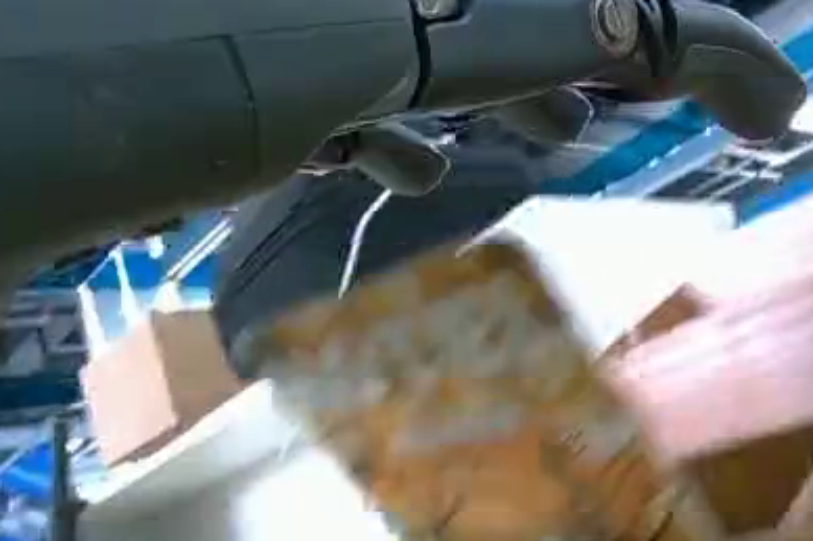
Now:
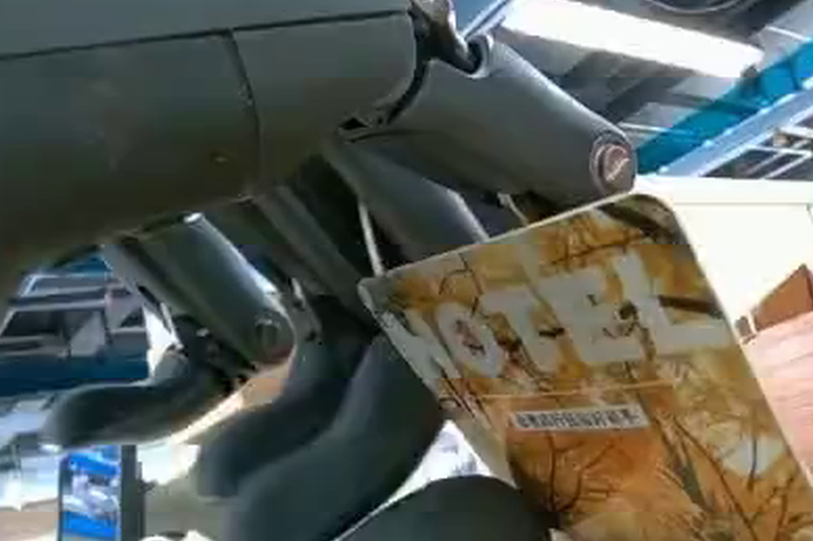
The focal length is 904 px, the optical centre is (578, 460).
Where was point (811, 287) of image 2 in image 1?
[690, 301]
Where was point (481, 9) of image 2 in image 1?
hidden
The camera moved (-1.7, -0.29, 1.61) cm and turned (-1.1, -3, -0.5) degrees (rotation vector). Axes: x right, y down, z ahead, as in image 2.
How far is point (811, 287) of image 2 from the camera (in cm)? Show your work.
Same point in image 1: (690, 301)
Lens distortion: small
Corrected for the turn = (690, 301) rotated by (1.1, 3, 0.5) degrees = (740, 283)
Disparity in x = 740 − 811 = -71 px
Pixels from centre = 740 − 578 = 162 px
Depth = (focal length × move right − pixels from centre × move ahead) / disparity = (904 × (-1.7) − 162 × 1.61) / (-71) = (-1536.8 − 260.82) / (-71) = -1797.62 / (-71) = 25.3 cm
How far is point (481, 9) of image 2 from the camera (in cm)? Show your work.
Same point in image 1: hidden, so can't triangulate
Depth ≈ 290.7 cm
